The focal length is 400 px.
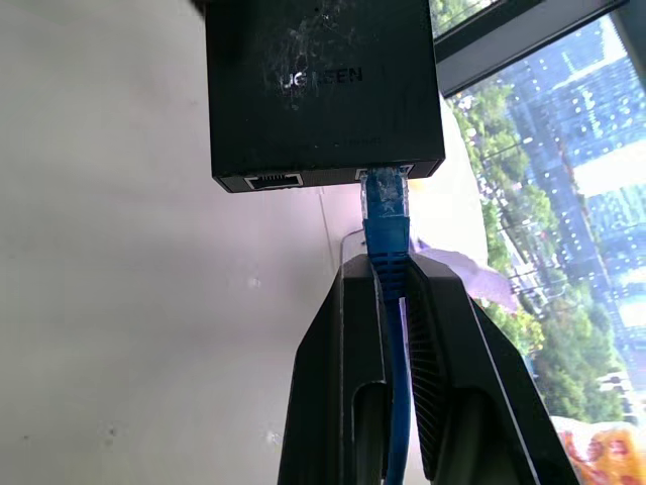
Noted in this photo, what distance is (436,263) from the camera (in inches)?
3.50

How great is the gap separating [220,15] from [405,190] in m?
0.06

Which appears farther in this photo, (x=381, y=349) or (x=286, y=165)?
(x=286, y=165)

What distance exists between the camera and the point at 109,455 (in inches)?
6.29

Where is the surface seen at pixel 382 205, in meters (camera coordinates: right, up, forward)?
(0.015, 0.008, 0.091)

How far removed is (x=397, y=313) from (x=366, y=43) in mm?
63

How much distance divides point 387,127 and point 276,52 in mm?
32

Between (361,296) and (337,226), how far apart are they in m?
0.33

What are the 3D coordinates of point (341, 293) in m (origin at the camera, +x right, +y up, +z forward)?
(0.005, -0.010, 0.078)

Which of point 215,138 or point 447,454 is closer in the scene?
point 447,454

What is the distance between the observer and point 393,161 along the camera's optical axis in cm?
9.0

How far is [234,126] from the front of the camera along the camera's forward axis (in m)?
0.09

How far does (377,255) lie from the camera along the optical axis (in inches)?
3.62

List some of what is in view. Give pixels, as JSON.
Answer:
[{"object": "thin bright-blue Ethernet cable", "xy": [386, 224]}]

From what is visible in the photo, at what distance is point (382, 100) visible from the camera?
0.09 m

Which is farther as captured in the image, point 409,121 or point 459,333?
point 409,121

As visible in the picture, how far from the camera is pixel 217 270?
0.24m

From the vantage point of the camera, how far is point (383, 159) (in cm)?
9.0
